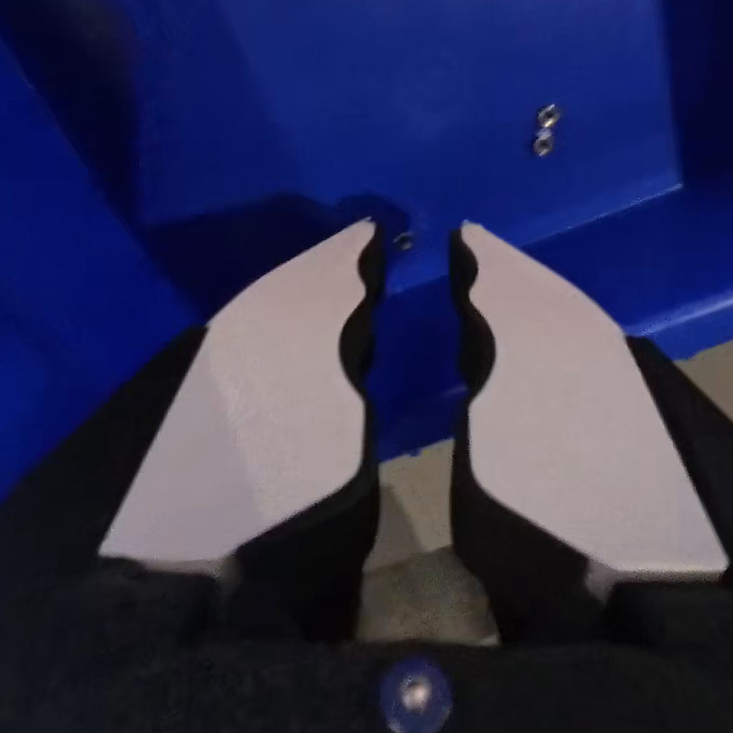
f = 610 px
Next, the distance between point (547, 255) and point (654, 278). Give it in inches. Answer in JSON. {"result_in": 1.3}
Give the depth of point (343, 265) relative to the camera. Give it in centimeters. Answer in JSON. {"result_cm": 10.9}
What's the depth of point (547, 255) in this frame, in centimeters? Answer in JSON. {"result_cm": 17.4}
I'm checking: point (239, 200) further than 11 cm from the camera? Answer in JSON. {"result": true}
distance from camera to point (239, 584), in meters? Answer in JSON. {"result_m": 0.068}
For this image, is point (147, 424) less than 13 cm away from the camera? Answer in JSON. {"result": true}
